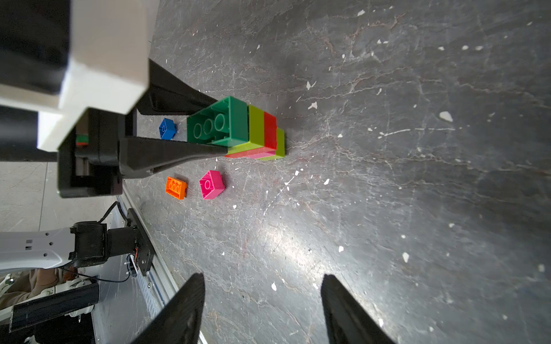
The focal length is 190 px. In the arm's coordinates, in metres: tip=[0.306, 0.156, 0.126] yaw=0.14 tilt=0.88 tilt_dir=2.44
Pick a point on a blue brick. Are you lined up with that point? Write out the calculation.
Blue brick: at (167, 128)
Spot straight below the gripper: (344, 244)
Error right in the image ~ -0.344 m
Error up in the image ~ 0.181 m
Image right, in the arm's axes = (cos(yaw), sin(yaw)) = (cos(0.14), sin(0.14)) = (0.990, 0.140)
Image up, in the arm's axes = (-sin(yaw), cos(yaw)) = (-0.140, 0.990)
Move = error right * image right + error up * image up = -0.344 * (0.990, 0.140) + 0.181 * (-0.140, 0.990) = (-0.366, 0.131) m
New position = tip + move = (0.306, 0.156) + (-0.366, 0.131) = (-0.060, 0.287) m
Distance to move = sqrt((-0.366)**2 + 0.131**2) = 0.389 m
Lined up (within 0.02 m)? 0.389 >= 0.02, so no
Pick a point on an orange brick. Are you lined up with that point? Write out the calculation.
Orange brick: at (176, 187)
Spot straight below the gripper: (344, 244)
Error right in the image ~ -0.314 m
Error up in the image ~ 0.065 m
Image right, in the arm's axes = (cos(yaw), sin(yaw)) = (cos(0.14), sin(0.14)) = (0.990, 0.140)
Image up, in the arm's axes = (-sin(yaw), cos(yaw)) = (-0.140, 0.990)
Move = error right * image right + error up * image up = -0.314 * (0.990, 0.140) + 0.065 * (-0.140, 0.990) = (-0.320, 0.020) m
New position = tip + move = (0.306, 0.156) + (-0.320, 0.020) = (-0.014, 0.176) m
Distance to move = sqrt((-0.320)**2 + 0.020**2) = 0.321 m
Lined up (within 0.02 m)? 0.321 >= 0.02, so no
